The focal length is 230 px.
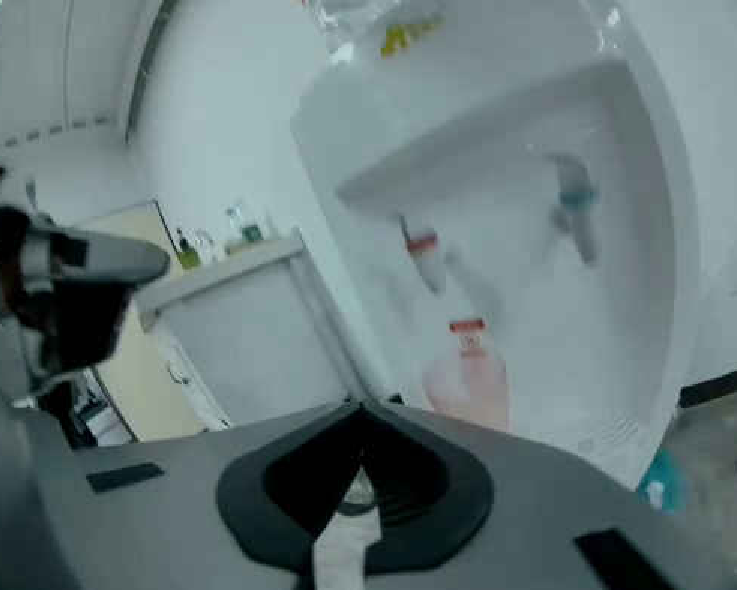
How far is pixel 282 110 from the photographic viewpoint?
56.1 cm

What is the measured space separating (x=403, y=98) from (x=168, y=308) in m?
0.580

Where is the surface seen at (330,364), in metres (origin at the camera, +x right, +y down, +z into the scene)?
(-0.135, 0.252, 0.801)

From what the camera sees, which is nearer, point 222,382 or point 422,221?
point 422,221

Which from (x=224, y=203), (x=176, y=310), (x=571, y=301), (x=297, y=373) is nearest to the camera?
(x=571, y=301)

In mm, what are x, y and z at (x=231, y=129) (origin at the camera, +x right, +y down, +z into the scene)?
(-546, -659, 697)

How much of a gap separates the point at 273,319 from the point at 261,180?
50.1 centimetres

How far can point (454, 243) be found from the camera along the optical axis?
20.0 cm

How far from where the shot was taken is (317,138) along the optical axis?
0.190 meters

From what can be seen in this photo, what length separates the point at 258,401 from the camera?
561 mm

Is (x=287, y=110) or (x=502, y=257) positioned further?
(x=287, y=110)

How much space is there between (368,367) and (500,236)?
71.2 centimetres

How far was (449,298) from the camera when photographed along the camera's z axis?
226 millimetres

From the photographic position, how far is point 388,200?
206 mm

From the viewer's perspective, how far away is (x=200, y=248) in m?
1.183

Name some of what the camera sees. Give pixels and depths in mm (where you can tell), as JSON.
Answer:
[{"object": "red tap", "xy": [422, 246], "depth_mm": 217}, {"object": "dispenser", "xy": [511, 84]}, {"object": "tray", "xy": [610, 431]}, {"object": "pink cup", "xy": [467, 380]}, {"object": "blue tap", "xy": [575, 212]}]

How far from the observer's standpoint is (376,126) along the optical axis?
156mm

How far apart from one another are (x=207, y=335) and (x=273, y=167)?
571 millimetres
